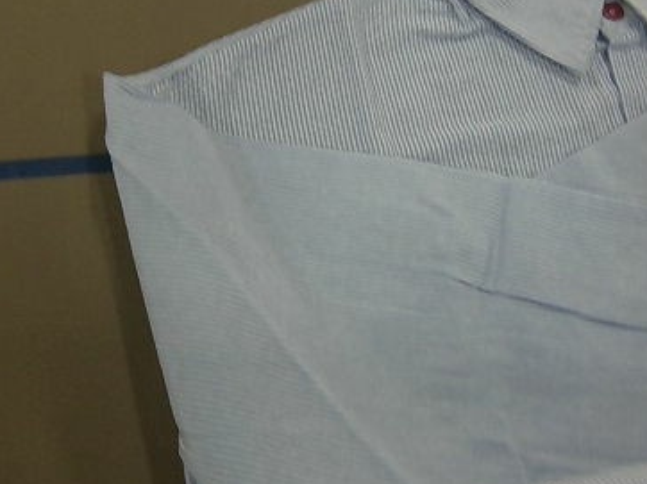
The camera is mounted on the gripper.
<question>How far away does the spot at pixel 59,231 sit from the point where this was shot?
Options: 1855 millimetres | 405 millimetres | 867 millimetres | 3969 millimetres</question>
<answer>405 millimetres</answer>
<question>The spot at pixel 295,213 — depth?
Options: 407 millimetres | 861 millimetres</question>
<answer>407 millimetres</answer>
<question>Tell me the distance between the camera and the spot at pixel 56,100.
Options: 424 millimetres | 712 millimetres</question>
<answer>424 millimetres</answer>
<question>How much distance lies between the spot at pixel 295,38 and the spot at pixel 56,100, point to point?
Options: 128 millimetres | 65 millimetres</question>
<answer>128 millimetres</answer>
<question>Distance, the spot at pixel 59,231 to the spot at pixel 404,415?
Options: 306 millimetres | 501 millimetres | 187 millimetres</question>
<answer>187 millimetres</answer>
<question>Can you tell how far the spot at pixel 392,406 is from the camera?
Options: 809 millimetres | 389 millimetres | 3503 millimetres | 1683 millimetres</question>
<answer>389 millimetres</answer>
